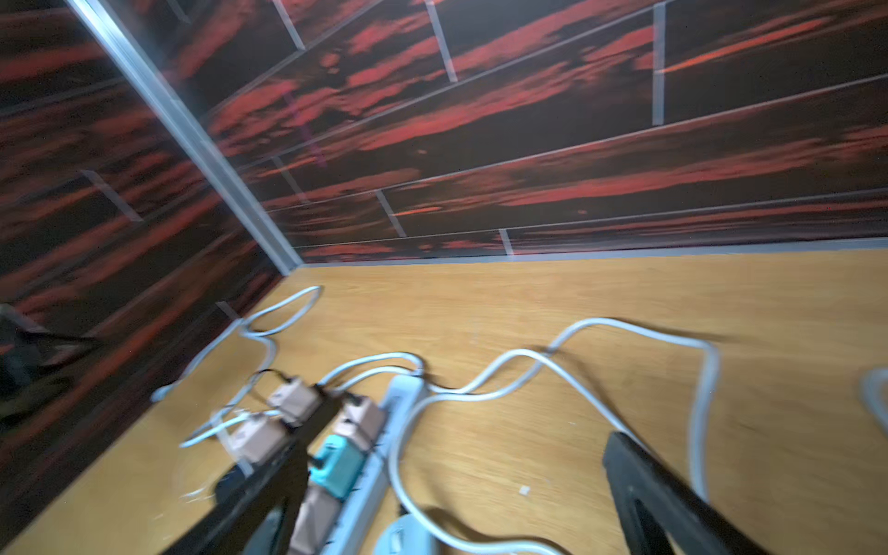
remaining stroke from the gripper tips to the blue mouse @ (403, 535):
8.4 centimetres
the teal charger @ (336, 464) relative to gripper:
Left by 11.3 centimetres, down by 19.3 centimetres and forward by 12.6 centimetres
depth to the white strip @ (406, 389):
38.0 centimetres
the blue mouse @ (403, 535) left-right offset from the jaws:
Left by 4.6 centimetres
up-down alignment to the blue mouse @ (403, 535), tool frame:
Down by 22.0 centimetres
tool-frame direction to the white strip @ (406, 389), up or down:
Down
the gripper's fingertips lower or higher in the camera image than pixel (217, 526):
Higher
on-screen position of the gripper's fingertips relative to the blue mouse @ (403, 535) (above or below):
Above
